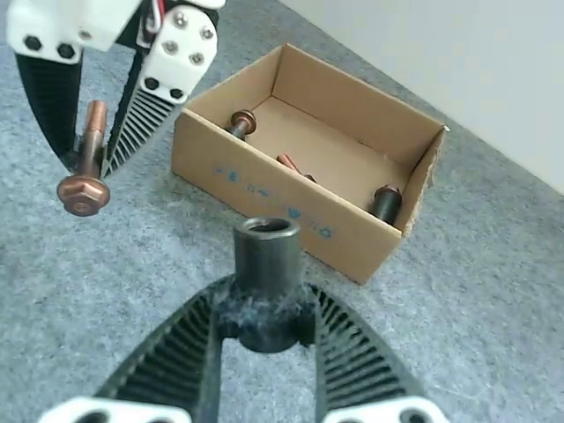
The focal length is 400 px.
The distance between the lens and the bolt located at (x=86, y=168) is 18.1 cm.
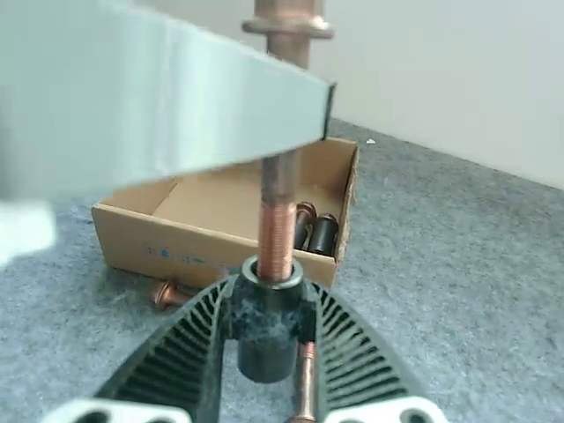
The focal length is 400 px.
The distance between the lens and the sleeve located at (x=265, y=333) is 10.8 cm.
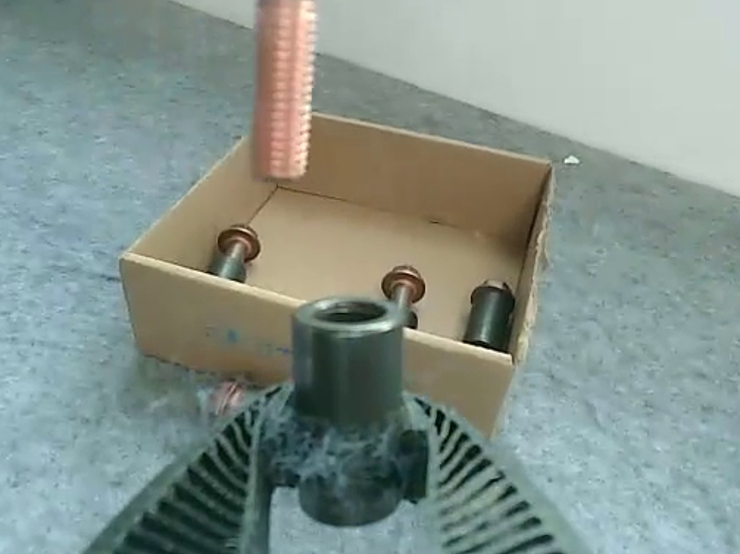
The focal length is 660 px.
The distance between the lens and the black sleeve located at (x=344, y=357) is 9.5 cm.
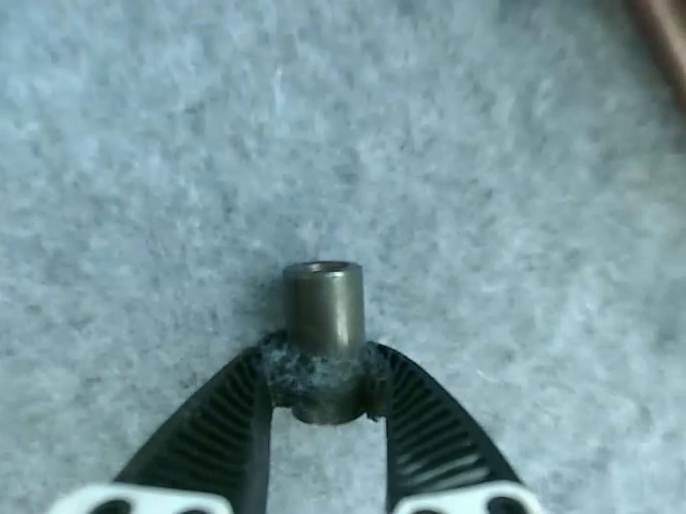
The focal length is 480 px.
The distance between the lens and the short dark sleeve located at (x=323, y=311) is 9.7 cm.
